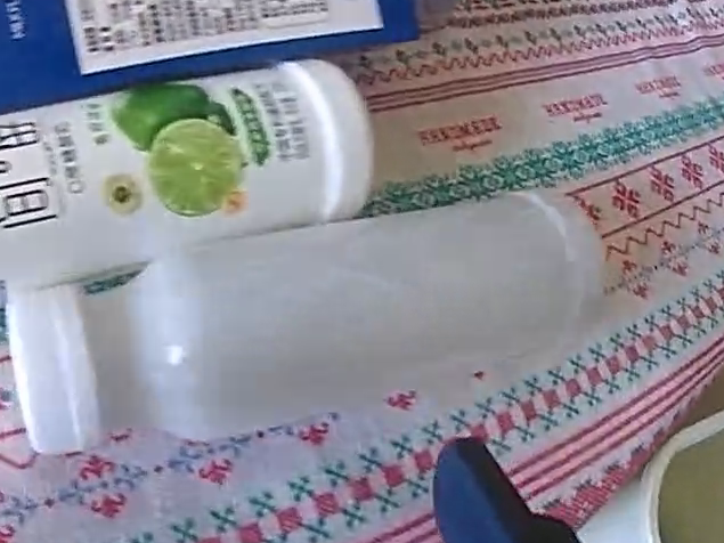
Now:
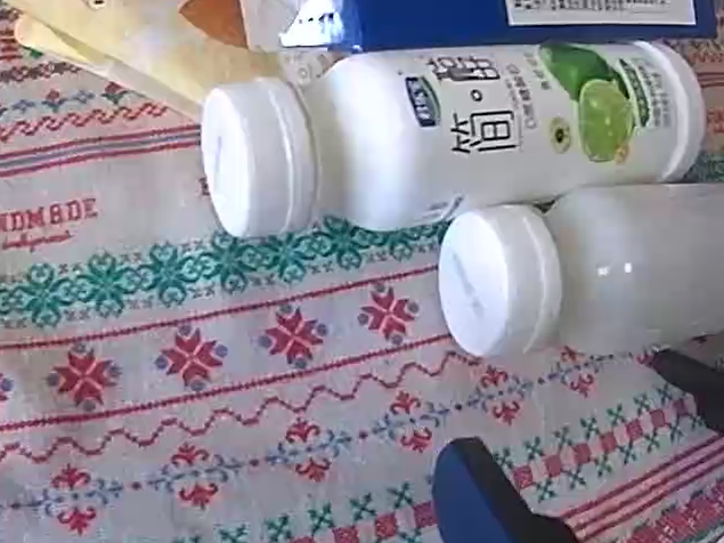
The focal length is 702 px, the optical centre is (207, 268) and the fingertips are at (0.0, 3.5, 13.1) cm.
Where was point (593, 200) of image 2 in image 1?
[167, 265]
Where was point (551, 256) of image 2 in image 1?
[77, 341]
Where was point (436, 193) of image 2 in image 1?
out of view
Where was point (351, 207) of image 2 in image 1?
out of view
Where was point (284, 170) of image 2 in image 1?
out of view
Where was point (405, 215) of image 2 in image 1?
out of view
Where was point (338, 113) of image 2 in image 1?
out of view
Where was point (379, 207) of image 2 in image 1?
out of view
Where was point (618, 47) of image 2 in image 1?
[243, 74]
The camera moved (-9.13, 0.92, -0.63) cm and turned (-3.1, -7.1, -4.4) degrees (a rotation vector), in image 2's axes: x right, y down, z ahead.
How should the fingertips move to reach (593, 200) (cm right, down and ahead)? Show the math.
In image 1: (167, 265)
Lens distortion: too large to triangulate
Estimated depth ~ 16.6 cm
Right of the camera ~ 10.3 cm
Down from the camera ~ -1.8 cm
Offset = (right, down, depth) - fingertips = (10.3, -1.8, 16.6) - (0.0, 3.5, 13.1) = (10.3, -5.3, 3.5) cm
Between the fingers? no
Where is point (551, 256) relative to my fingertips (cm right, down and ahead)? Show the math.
In image 1: (77, 341)
Lens distortion: too large to triangulate
Estimated depth ~ 15.2 cm
Right of the camera ~ 8.1 cm
Down from the camera ~ -0.3 cm
Offset = (right, down, depth) - fingertips = (8.1, -0.3, 15.2) - (0.0, 3.5, 13.1) = (8.1, -3.8, 2.1) cm
Between the fingers? no
